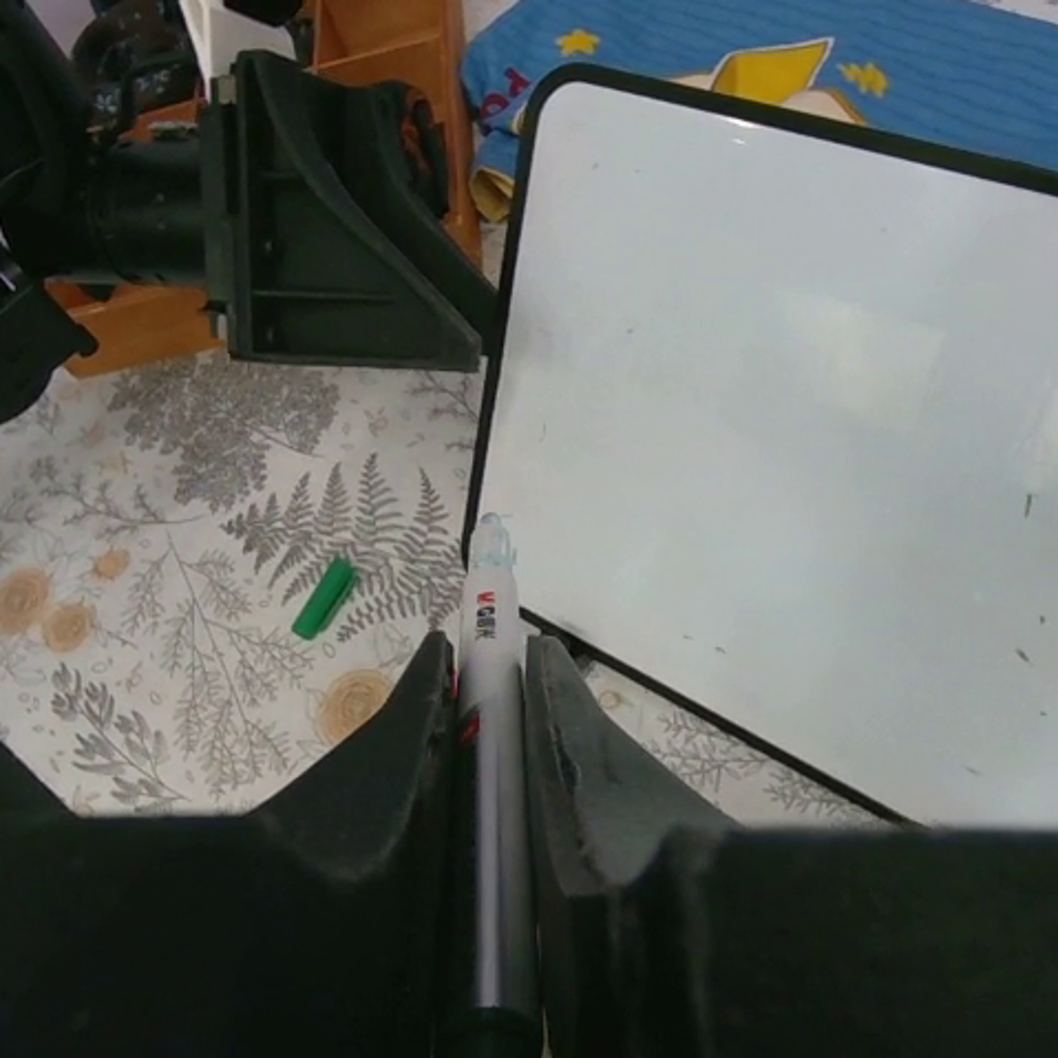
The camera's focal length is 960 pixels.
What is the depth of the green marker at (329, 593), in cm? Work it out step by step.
Real span ≈ 4.2 cm
Edge pixels: (301, 637), (349, 563)
Span in pixels = sqrt((349 - 301)^2 + (637 - 563)^2) = 88 px
Depth = focal length * real span / span in pixels = 960 * 4.2 / 88 = 45.8 cm
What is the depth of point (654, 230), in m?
0.306
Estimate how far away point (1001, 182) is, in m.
0.246
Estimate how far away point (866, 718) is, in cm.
32.5
